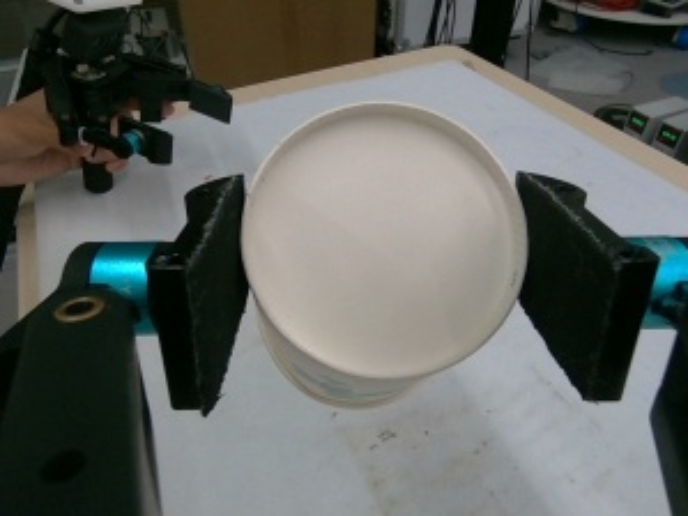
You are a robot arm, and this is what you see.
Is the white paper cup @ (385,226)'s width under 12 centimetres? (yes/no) yes
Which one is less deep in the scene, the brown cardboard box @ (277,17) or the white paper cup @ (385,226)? the white paper cup
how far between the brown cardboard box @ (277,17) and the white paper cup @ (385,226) 185.9 centimetres
